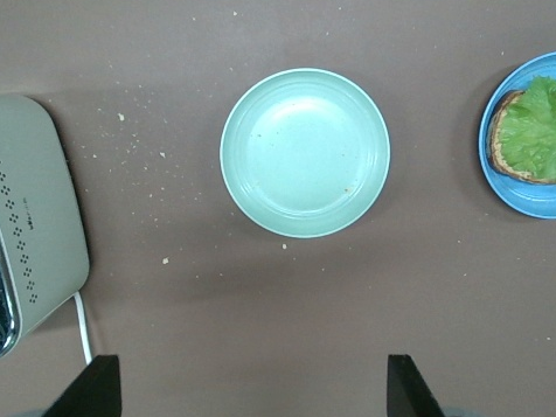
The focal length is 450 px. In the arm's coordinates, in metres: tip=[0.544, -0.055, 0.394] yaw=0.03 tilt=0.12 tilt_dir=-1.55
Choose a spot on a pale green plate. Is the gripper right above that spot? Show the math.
Pale green plate: at (304, 153)
Where the gripper would land: (275, 177)
Error right in the picture ~ 0.035 m
Error up in the picture ~ 0.029 m
Picture right, in the arm's axes = (cos(yaw), sin(yaw)) = (cos(0.03), sin(0.03)) = (1.000, 0.030)
Picture up, in the arm's axes = (-sin(yaw), cos(yaw)) = (-0.030, 1.000)
Move = error right * picture right + error up * picture up = 0.035 * (1.000, 0.030) + 0.029 * (-0.030, 1.000) = (0.034, 0.030) m
Goal = tip + move = (0.544, -0.055) + (0.034, 0.030) = (0.578, -0.025) m
Length of the move = sqrt(0.034**2 + 0.030**2) = 0.045 m
Lined up (within 0.02 m)? 0.045 >= 0.02, so no
